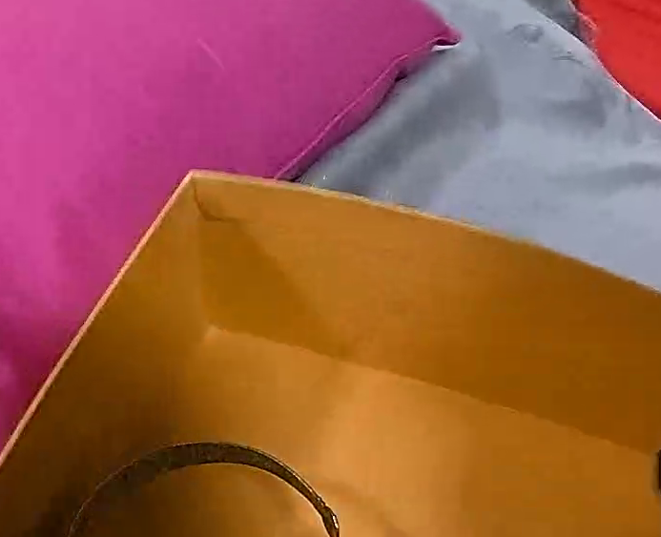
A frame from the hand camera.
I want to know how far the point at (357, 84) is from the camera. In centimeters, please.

27.1 cm

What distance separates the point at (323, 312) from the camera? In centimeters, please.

17.3 cm

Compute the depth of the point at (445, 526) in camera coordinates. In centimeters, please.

14.4 cm

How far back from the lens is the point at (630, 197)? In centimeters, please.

35.6 cm

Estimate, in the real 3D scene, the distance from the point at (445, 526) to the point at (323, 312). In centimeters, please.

7.0 cm

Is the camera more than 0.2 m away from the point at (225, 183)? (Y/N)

N

